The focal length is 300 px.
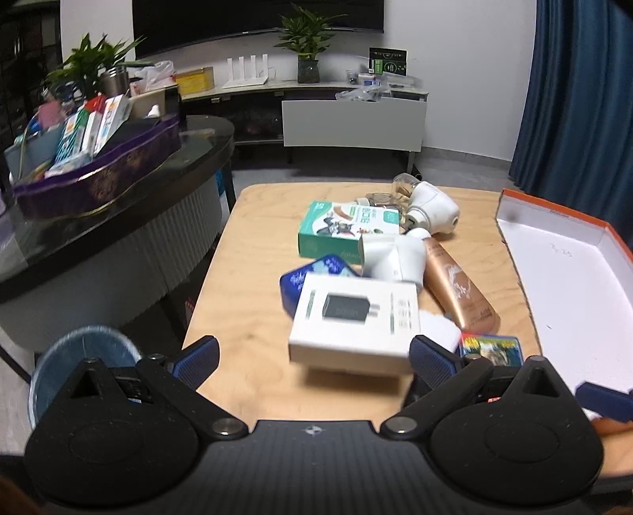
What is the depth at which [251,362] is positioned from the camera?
0.701 feet

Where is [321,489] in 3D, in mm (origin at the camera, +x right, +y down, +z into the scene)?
(1, 38, 41)

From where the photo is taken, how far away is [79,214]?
275mm

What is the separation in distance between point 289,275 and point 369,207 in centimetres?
14.1

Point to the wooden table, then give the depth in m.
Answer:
[245, 317], 0.247 m

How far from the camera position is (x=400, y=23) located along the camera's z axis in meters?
1.098

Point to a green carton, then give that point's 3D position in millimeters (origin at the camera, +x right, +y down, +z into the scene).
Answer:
(344,230), at (29, -40, 289)

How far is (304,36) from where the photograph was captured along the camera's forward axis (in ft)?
3.368

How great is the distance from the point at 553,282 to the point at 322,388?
11.68 inches

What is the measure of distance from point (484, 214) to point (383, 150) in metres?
1.428

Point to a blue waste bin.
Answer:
(65, 362)

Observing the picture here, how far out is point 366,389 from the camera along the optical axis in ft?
0.641

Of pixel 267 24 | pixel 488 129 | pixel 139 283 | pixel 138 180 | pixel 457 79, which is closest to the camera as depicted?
pixel 138 180

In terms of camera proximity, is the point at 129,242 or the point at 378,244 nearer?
the point at 378,244

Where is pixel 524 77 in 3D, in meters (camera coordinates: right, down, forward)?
(1.242, -1.151, 1.124)

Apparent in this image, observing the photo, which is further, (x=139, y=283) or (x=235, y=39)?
(x=235, y=39)

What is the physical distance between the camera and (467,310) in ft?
0.746

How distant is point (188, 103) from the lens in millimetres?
1160

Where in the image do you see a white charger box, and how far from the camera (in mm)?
[356, 321], 169 mm

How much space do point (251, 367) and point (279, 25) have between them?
1.605m

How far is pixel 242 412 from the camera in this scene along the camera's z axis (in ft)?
0.598

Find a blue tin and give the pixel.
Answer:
(296, 285)
